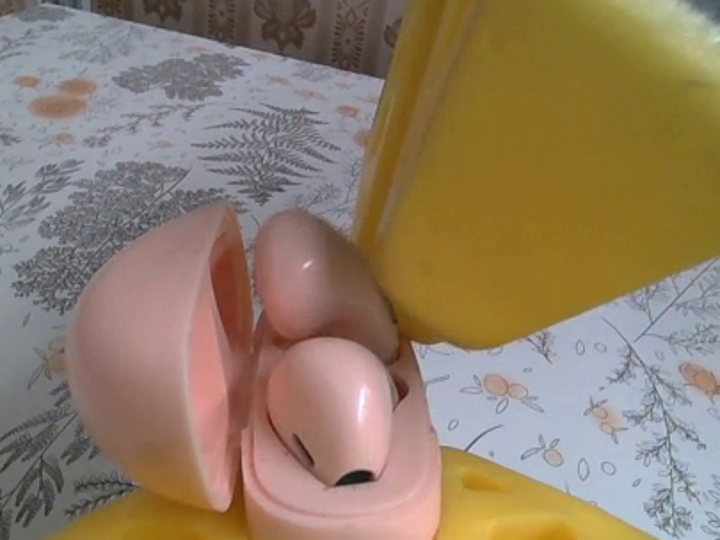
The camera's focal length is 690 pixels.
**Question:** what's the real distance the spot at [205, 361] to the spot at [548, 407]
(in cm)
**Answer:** About 27.1 cm apart.

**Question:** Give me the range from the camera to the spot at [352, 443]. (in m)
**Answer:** Roughly 0.065 m from the viewpoint.

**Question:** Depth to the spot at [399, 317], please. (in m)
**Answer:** About 0.079 m.

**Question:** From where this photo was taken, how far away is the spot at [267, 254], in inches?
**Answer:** It's 3.0 in away.

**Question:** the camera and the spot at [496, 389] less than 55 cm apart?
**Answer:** Yes

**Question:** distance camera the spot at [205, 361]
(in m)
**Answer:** Looks like 0.065 m.

